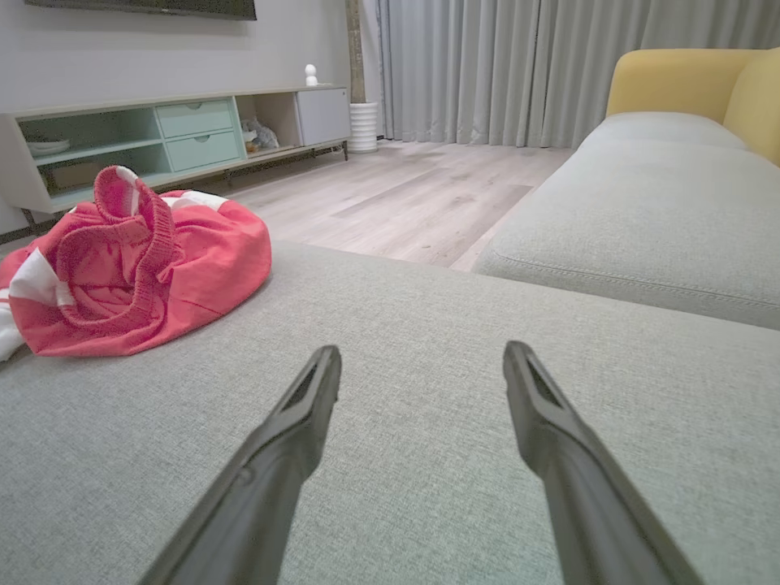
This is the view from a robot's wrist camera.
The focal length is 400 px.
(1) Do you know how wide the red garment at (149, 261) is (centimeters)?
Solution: 21.5 centimeters
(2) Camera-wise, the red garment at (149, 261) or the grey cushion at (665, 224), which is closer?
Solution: the red garment
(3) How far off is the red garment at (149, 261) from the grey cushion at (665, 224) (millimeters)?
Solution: 633 millimeters
